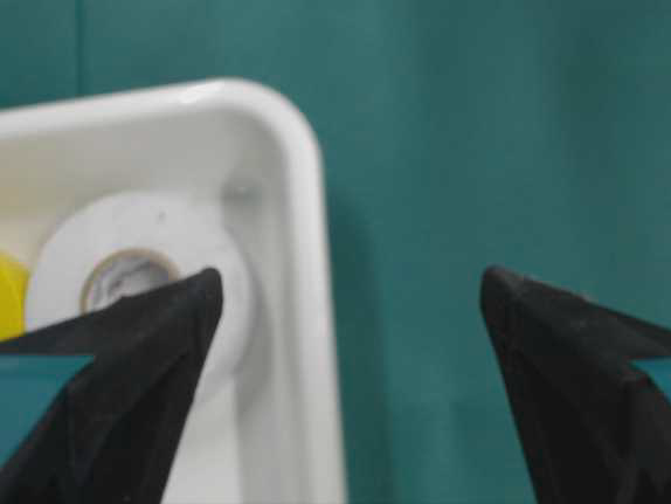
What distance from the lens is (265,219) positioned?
263 mm

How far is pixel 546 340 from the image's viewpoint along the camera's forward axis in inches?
4.84

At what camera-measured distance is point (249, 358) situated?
259 mm

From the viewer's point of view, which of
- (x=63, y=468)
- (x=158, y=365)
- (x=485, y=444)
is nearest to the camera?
(x=63, y=468)

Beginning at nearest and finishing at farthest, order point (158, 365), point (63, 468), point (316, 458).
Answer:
point (63, 468), point (158, 365), point (316, 458)

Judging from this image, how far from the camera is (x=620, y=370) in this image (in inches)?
3.96

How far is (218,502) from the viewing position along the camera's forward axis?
25.2 cm

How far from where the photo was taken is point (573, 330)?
0.12 m

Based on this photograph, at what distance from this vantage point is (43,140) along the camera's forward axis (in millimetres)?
240

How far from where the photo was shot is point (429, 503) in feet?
0.81

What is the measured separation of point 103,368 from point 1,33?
0.23 meters

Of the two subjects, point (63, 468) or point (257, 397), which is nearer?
point (63, 468)

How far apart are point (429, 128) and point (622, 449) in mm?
182

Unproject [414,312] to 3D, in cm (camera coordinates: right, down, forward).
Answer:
(2.7, 2.1, 25.5)

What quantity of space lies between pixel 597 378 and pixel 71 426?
0.233 ft

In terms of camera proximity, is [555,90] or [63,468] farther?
[555,90]

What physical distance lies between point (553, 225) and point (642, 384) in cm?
16.4

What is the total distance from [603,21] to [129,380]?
0.22 m

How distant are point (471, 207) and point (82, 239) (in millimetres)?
134

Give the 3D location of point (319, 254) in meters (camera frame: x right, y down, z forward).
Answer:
(-0.005, 0.001, 0.222)

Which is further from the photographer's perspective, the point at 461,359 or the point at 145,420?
the point at 461,359

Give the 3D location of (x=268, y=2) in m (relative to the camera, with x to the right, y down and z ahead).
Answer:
(-0.025, -0.093, 0.278)

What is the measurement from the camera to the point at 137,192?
261 mm
